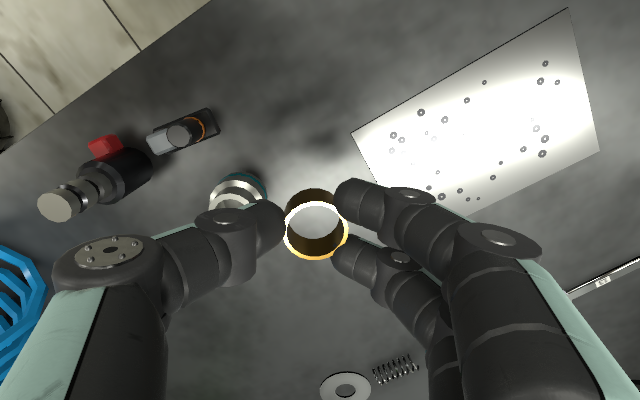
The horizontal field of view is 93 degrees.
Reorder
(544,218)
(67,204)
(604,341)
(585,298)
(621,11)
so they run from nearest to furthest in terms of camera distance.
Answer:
1. (67,204)
2. (621,11)
3. (544,218)
4. (585,298)
5. (604,341)

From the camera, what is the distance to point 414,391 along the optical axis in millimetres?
338

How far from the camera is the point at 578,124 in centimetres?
22.7

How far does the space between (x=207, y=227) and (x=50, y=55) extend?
1.33 m

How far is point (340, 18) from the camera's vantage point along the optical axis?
7.80 inches

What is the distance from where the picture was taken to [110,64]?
3.362ft

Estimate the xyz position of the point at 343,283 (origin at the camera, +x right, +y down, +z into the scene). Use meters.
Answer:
(0.021, 0.076, 0.279)

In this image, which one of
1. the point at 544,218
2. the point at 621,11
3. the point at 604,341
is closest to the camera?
the point at 621,11

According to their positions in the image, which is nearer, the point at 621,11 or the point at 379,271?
the point at 379,271

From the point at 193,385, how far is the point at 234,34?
34.0 centimetres

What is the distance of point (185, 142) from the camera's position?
0.19 metres

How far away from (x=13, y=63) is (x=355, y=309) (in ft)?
4.57

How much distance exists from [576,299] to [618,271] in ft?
0.14

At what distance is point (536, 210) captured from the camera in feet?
0.84

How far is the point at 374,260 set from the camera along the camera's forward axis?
0.458ft

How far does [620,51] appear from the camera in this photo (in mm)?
210

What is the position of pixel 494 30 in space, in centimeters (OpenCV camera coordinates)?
(11.6, -11.3, 20.3)

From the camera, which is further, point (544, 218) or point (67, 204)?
point (544, 218)

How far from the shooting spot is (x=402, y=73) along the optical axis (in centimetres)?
21.2

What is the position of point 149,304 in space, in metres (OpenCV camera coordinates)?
(-0.043, 0.026, 0.077)

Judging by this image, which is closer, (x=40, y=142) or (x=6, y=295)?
(x=40, y=142)

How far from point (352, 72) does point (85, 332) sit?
7.89 inches

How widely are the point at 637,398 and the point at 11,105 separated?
1.56m
